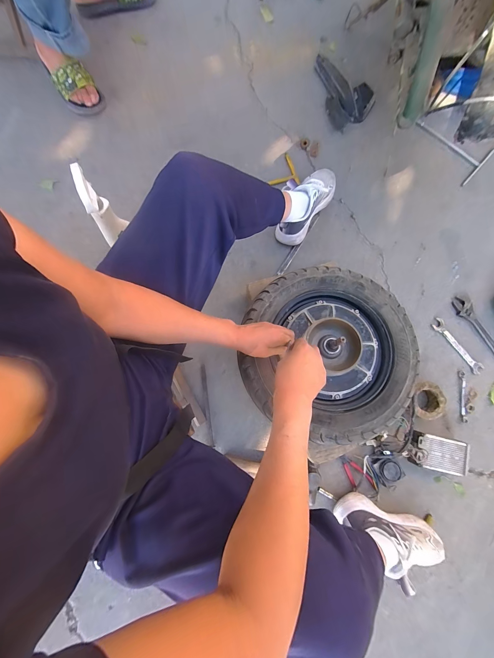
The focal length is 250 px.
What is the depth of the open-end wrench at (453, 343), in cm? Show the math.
Edge pixels: (432, 319), (481, 372)
Real size parallel to the image plane ≈ 20.5 cm
Size in the image = sqrt((481 - 432)^2 + (372 - 319)^2) = 72 px
Distance from the camera = focal length * real size / size in the image = 250 * 20.5 / 72 = 71.2 cm
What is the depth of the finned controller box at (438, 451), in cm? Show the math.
Edge pixels: (407, 448), (468, 462)
Real size parallel to the image plane ≈ 16.0 cm
Size in the image = sqrt((468 - 407)^2 + (462 - 448)^2) = 63 px
Distance from the camera = focal length * real size / size in the image = 250 * 16.0 / 63 = 63.5 cm
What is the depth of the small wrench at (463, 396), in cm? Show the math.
Edge pixels: (461, 370), (464, 423)
Real size parallel to the image plane ≈ 14.8 cm
Size in the image = sqrt((464 - 461)^2 + (423 - 370)^2) = 53 px
Distance from the camera = focal length * real size / size in the image = 250 * 14.8 / 53 = 69.8 cm
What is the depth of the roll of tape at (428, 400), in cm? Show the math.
Edge pixels: (428, 381), (428, 420)
Real size parallel to the image plane ≈ 10.5 cm
Size in the image = 420 - 381 = 39 px
Distance from the camera = focal length * real size / size in the image = 250 * 10.5 / 39 = 67.3 cm
